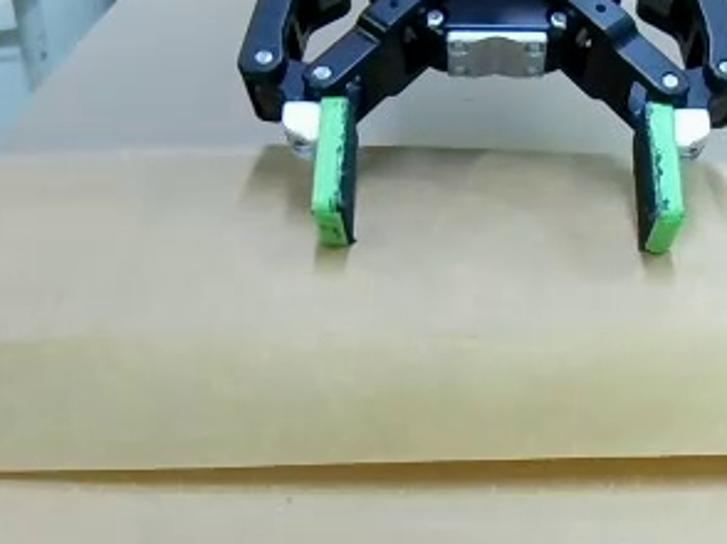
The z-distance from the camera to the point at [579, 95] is 56 cm.
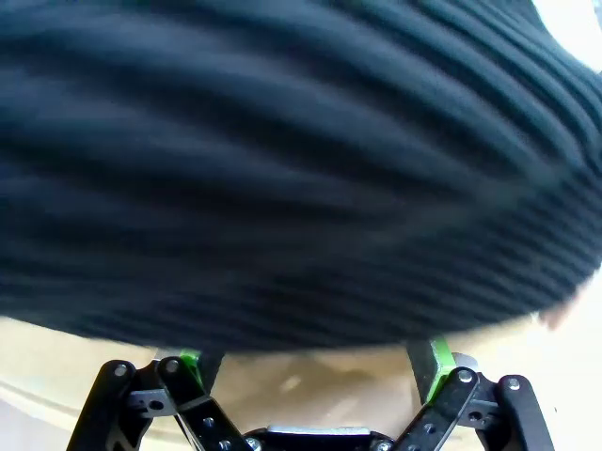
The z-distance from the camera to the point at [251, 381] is 23 cm.
